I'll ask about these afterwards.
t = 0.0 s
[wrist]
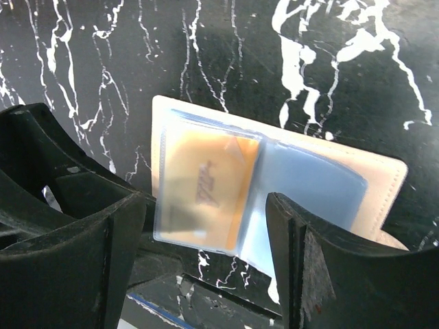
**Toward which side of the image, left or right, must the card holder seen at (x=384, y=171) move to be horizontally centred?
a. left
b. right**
a

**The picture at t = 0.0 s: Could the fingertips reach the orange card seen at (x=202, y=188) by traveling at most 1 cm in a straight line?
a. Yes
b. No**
b

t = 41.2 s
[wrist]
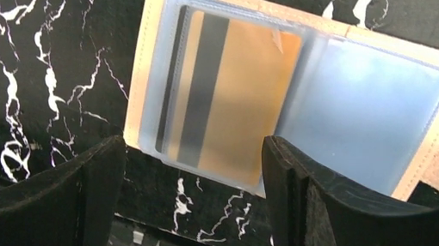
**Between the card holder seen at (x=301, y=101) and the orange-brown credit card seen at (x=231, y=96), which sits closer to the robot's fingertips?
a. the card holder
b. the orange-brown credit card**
b

